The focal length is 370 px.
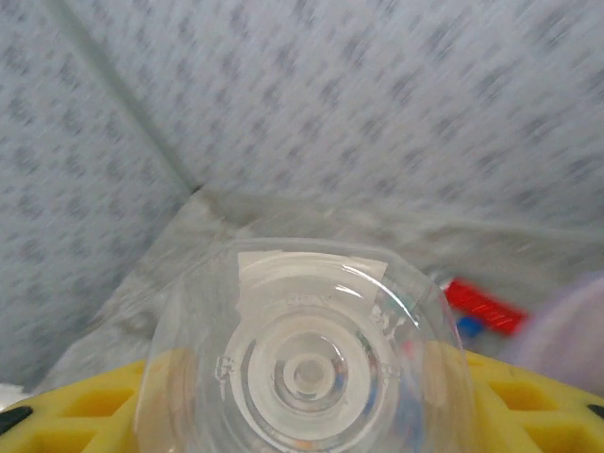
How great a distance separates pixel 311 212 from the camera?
75.9cm

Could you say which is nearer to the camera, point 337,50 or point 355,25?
point 355,25

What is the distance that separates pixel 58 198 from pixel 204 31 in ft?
1.446

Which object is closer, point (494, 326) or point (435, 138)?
point (494, 326)

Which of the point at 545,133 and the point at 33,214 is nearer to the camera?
the point at 545,133

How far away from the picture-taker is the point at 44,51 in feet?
2.223

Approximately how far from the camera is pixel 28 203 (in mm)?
688

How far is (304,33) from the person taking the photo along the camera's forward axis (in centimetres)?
52.4

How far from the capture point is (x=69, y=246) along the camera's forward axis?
760 mm

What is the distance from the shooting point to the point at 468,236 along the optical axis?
1.971 feet

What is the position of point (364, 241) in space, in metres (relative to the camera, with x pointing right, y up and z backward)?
(0.111, -0.026, -0.665)

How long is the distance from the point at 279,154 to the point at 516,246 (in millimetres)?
456

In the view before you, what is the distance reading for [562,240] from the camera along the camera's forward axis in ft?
1.785

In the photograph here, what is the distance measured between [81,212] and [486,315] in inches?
30.66

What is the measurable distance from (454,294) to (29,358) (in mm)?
799

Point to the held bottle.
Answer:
(307, 312)

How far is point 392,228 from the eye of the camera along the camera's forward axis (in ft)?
2.175

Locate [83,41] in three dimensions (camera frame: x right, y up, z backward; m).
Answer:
(-0.431, 0.363, -0.715)
